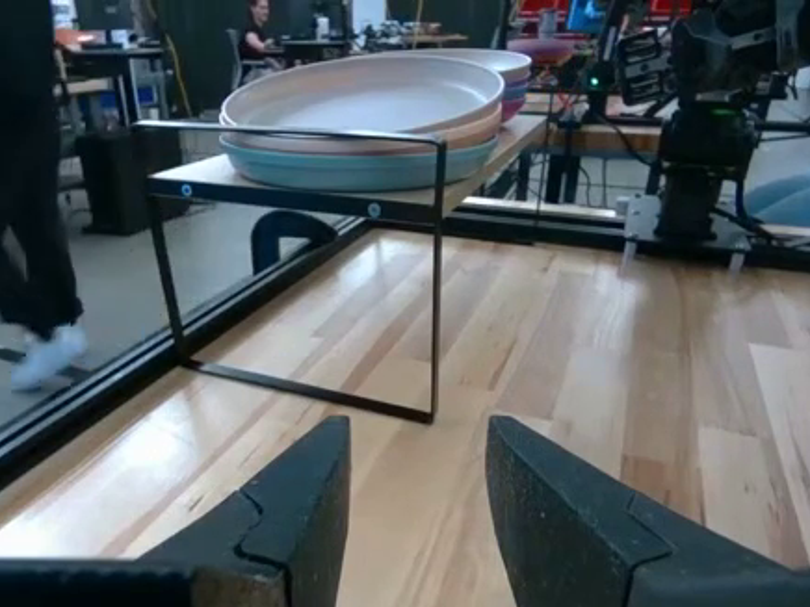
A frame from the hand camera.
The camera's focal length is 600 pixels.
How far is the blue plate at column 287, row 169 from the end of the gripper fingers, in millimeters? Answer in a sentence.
The blue plate at column 287, row 169 is located 269 millimetres from the end effector's fingertips.
